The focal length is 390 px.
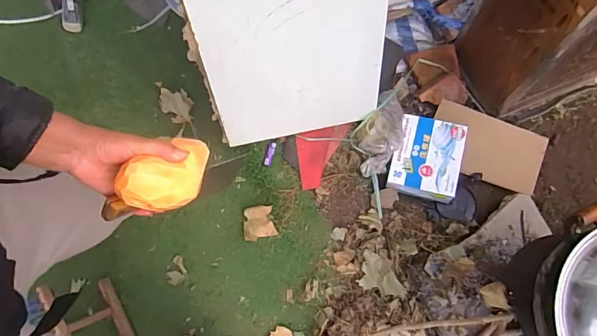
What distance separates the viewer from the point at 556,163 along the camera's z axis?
1300mm

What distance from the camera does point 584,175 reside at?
128.7 centimetres

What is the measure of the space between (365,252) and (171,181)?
81.7 cm

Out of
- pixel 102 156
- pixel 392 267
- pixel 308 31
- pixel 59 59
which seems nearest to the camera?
pixel 102 156

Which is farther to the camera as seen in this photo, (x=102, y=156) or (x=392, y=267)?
(x=392, y=267)

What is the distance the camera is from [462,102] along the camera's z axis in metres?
1.299

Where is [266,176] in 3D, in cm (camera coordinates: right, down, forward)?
(-9.8, 2.8, 122.3)

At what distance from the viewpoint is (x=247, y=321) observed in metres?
1.188

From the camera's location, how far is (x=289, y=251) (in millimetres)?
1204

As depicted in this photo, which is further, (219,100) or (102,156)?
(219,100)

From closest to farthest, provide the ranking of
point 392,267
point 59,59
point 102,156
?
1. point 102,156
2. point 392,267
3. point 59,59

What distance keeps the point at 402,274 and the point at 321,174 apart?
0.389 metres

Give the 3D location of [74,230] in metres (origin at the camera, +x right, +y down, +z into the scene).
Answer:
(-0.369, 0.103, 0.659)

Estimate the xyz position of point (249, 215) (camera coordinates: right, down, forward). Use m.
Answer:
(-0.152, 0.148, 1.227)

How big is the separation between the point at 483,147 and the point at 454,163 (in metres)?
0.156

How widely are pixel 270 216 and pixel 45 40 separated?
985 mm

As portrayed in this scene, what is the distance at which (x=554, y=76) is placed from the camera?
1.278 metres

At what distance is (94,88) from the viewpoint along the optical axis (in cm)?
134.6

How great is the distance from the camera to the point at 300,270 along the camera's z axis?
1195 mm

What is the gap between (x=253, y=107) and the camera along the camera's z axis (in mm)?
1099

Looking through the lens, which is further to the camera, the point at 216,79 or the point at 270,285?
the point at 270,285

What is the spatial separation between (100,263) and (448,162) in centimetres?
108.9

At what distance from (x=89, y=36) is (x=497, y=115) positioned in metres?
1.391
